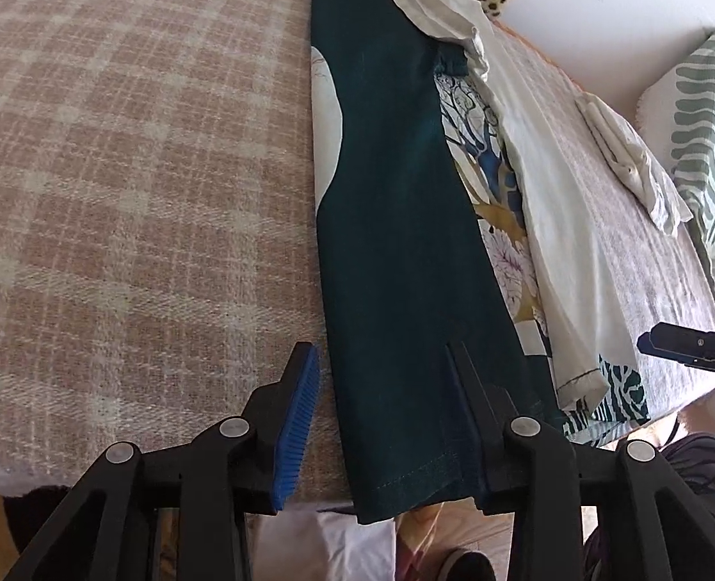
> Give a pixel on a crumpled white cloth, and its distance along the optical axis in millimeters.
<631, 152>, 421 millimetres
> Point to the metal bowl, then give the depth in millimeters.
I'd need a view that shows the metal bowl, and this one doesn't.
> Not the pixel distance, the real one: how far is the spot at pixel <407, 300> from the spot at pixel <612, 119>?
Roughly 511 millimetres
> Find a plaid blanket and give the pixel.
<87, 145>
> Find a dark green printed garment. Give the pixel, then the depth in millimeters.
<401, 209>, 195 millimetres
